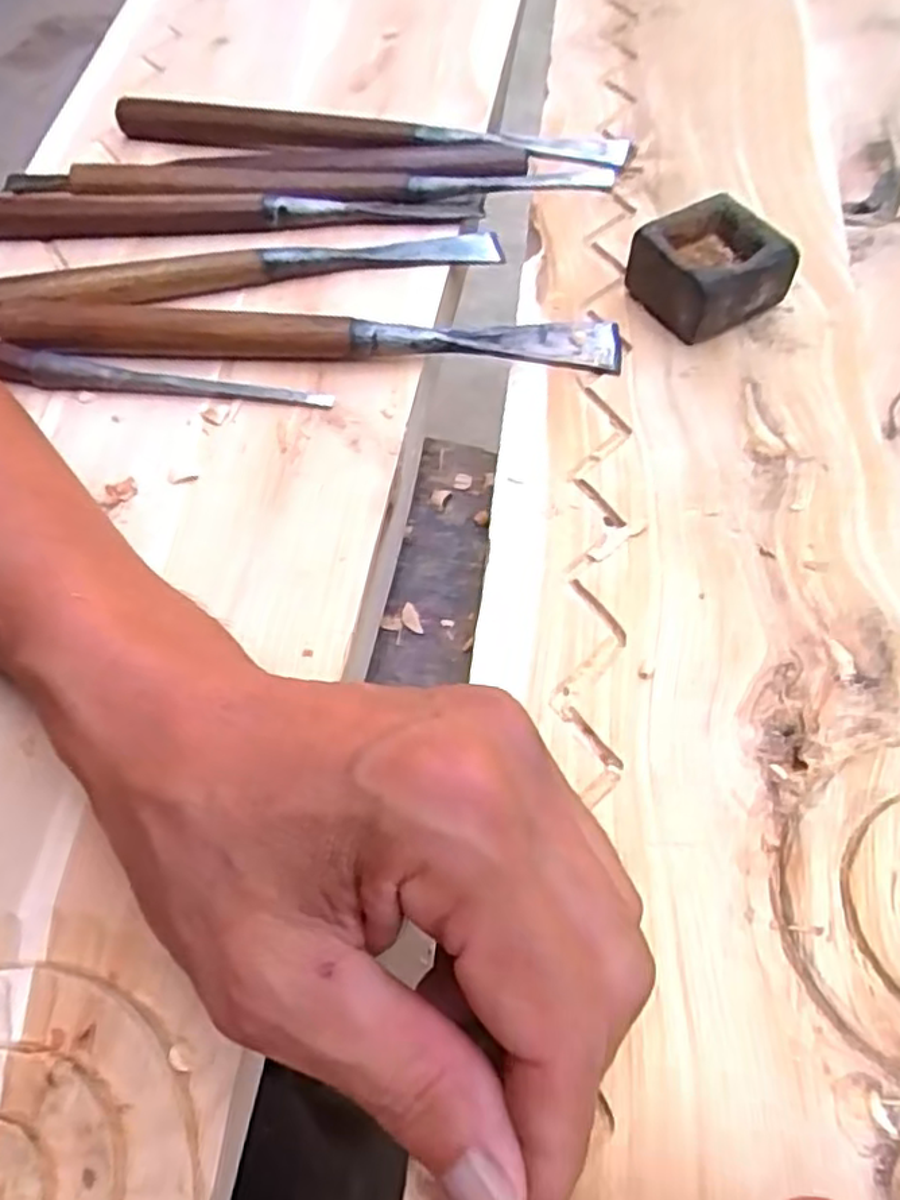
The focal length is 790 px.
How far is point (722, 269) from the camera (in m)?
0.302
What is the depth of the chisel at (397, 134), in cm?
39.6
